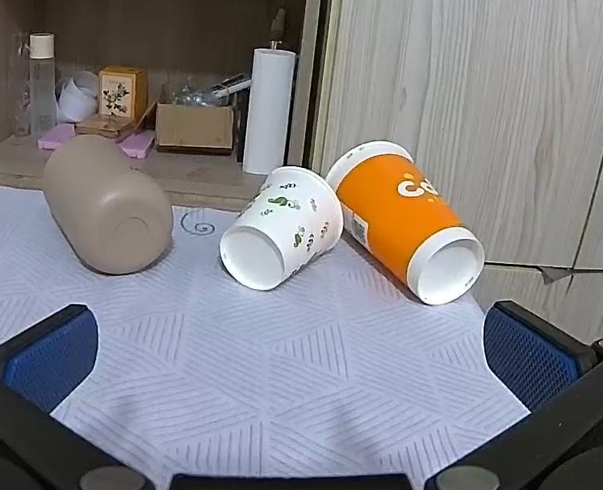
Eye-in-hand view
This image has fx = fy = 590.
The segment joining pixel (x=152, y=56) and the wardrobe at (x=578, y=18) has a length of 702 mm.
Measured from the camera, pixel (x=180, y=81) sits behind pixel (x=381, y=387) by 669 mm.
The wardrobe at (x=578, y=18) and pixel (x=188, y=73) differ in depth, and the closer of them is the wardrobe at (x=578, y=18).
